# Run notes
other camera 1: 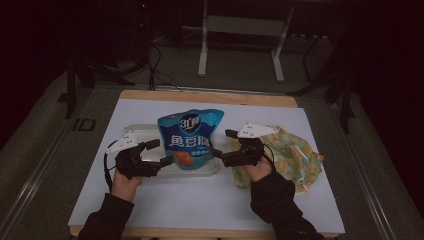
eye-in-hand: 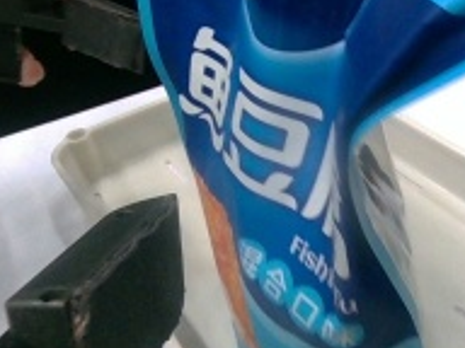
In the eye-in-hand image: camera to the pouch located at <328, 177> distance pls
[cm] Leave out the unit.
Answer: 14.0
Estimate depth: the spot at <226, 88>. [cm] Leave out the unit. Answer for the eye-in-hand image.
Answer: 16.0
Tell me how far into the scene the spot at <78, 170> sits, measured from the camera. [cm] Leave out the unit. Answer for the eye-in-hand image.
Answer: 39.0
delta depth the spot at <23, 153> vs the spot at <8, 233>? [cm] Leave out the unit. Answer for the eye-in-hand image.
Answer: 7.3
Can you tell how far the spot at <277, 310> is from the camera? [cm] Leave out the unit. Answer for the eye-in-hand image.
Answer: 18.0
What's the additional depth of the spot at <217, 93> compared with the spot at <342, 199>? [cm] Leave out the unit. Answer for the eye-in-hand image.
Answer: 2.8
